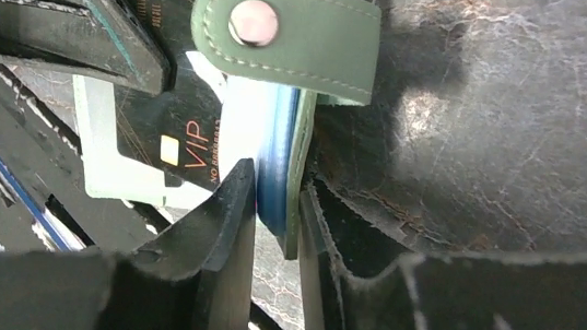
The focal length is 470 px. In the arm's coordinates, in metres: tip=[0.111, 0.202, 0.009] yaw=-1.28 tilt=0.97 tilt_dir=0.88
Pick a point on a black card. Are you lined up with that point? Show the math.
Black card: at (168, 122)
Spot straight below the gripper: (293, 162)
Error right in the image ≈ -0.050 m
Error up in the image ≈ 0.010 m
Image right, in the arm's axes = (cos(yaw), sin(yaw)) = (cos(-1.28), sin(-1.28)) = (0.287, -0.958)
Image up, in the arm's axes = (-sin(yaw), cos(yaw)) = (0.958, 0.287)
Move = error right × image right + error up × image up = -0.050 × (0.287, -0.958) + 0.010 × (0.958, 0.287) = (-0.005, 0.051) m
Target = tip + move = (0.111, 0.202) + (-0.005, 0.051) = (0.106, 0.253) m
Length of the move = √((-0.005)² + 0.051²) = 0.051 m
Lined up (within 0.02 m)? 0.051 ≥ 0.02, so no
